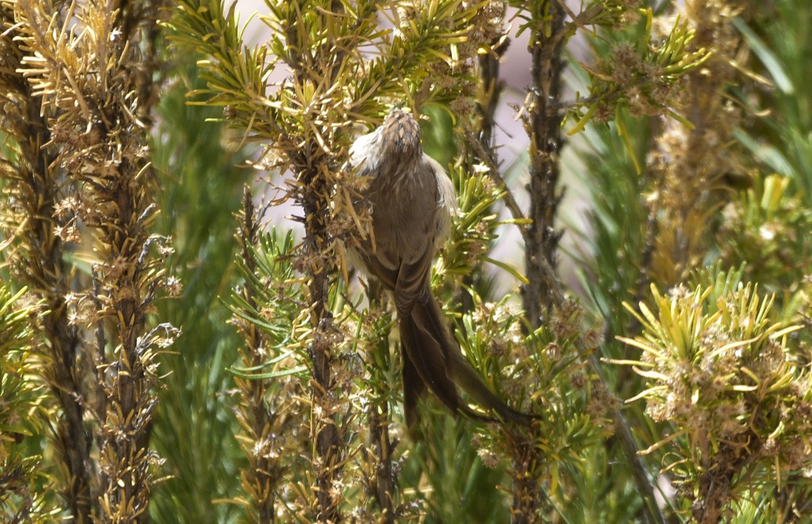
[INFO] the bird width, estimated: 4.2 cm
